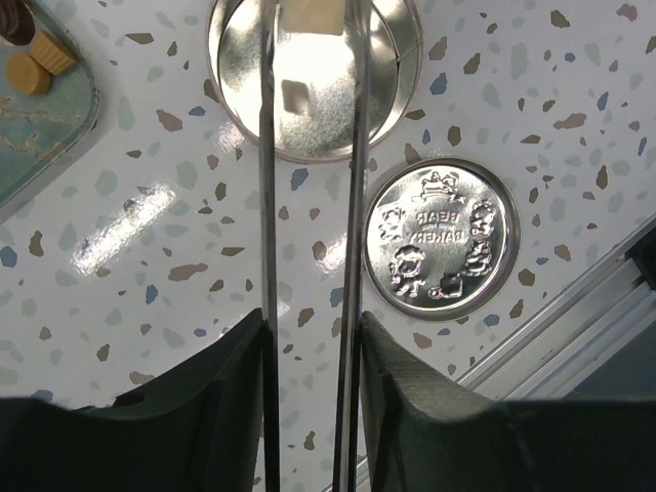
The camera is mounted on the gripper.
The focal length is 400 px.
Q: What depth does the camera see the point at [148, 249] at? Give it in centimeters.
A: 31 cm
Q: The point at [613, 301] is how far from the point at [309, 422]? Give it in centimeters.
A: 31 cm
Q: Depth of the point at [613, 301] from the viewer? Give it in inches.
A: 15 in
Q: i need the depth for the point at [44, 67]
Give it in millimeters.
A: 259 mm
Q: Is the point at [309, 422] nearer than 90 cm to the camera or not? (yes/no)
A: yes
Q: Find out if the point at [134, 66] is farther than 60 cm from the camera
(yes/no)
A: no
